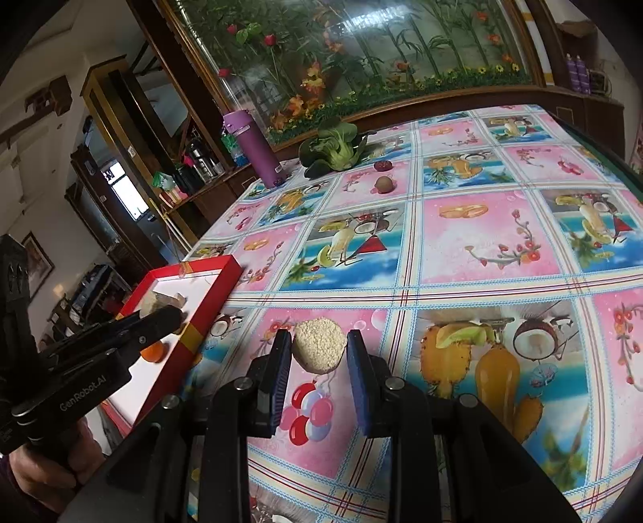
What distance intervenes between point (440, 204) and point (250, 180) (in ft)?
4.79

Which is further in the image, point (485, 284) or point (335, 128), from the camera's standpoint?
point (335, 128)

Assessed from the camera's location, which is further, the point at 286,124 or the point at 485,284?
the point at 286,124

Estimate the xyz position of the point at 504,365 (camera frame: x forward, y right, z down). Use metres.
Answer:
(0.105, 0.107, 0.053)

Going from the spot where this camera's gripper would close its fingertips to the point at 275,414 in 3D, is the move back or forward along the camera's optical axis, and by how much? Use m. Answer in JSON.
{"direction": "back", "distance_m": 0.058}

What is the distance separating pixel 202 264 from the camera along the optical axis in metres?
0.34

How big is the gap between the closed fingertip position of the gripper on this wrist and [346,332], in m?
0.05

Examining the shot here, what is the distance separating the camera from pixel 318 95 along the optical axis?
3.576 feet

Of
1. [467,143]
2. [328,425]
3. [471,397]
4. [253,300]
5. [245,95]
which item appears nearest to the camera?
[471,397]

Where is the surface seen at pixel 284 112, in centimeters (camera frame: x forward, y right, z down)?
(120.8, -19.6, -92.4)

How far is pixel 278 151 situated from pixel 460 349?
1454mm

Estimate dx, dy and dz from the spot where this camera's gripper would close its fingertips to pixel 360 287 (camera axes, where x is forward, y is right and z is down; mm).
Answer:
(78, 34, -24)

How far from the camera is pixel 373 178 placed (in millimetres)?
357

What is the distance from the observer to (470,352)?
0.403 feet

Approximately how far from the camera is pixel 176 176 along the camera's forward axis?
1.48 metres

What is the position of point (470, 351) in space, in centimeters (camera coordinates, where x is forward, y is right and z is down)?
(12.3, 9.2, 4.8)

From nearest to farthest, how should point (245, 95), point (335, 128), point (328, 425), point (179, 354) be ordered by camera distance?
point (328, 425)
point (179, 354)
point (335, 128)
point (245, 95)

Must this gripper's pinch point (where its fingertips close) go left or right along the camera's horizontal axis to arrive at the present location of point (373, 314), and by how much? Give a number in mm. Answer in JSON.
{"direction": "right", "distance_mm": 40}

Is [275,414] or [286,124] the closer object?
[275,414]

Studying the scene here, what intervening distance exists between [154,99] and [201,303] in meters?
5.52

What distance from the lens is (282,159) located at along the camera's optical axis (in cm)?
137.0

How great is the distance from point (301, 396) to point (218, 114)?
1831mm

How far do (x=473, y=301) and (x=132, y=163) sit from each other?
99.19 inches

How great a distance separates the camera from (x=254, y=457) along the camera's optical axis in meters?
0.13

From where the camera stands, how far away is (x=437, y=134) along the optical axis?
0.39 m

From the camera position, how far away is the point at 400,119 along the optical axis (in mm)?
1005

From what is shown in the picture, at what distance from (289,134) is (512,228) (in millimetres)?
1399
